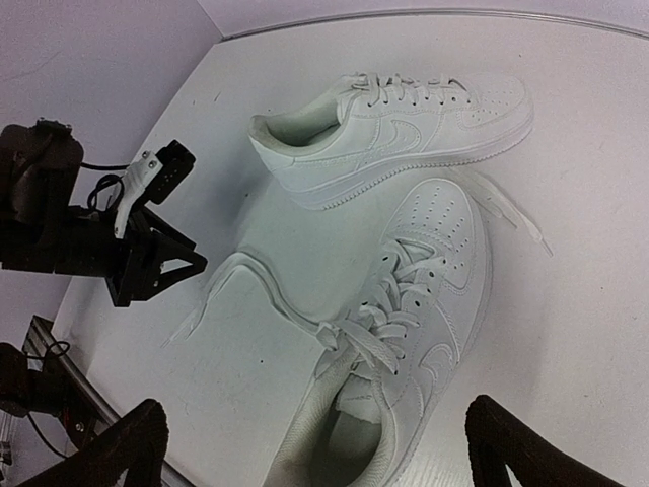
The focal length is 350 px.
1. Please determine how far apart the surface at (215, 209) and the surface at (548, 165) are. Round it.
approximately 39 centimetres
2. Under 10 centimetres from the camera, the surface at (611, 297)? (yes/no)
no
3. Which is nearer to us in this shot, the surface at (215, 209) or the surface at (249, 287)?
the surface at (249, 287)
4. Depth estimate for the surface at (335, 98), please. Round it.
approximately 30 centimetres
5. How far would I have to move to get from the surface at (481, 282) to the surface at (611, 297) in a straight line? Round it.
approximately 13 centimetres
6. The surface at (335, 98) and the surface at (272, 30): distance? Round it.
approximately 46 centimetres
